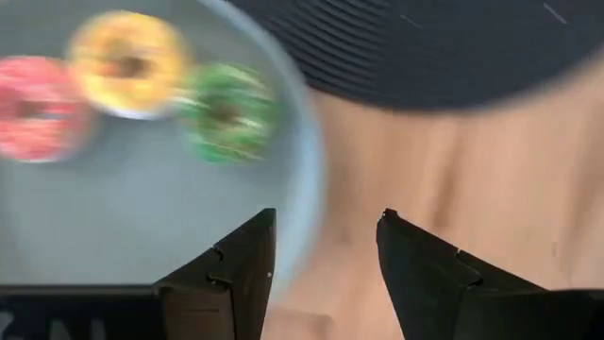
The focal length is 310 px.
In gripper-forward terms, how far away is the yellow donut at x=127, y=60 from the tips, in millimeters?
57 millimeters
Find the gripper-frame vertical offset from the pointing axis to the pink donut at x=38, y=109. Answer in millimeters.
35 millimeters up
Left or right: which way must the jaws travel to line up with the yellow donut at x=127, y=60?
left
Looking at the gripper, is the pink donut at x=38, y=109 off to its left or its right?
left
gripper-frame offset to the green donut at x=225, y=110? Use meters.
0.050 meters to the left, 0.032 meters up, 0.059 meters forward
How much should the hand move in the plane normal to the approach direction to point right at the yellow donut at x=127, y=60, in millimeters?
95 millimeters to the left, 56 millimeters up
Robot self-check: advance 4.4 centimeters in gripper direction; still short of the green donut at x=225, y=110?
yep
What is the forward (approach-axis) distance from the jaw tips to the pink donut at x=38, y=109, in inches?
1.8 inches
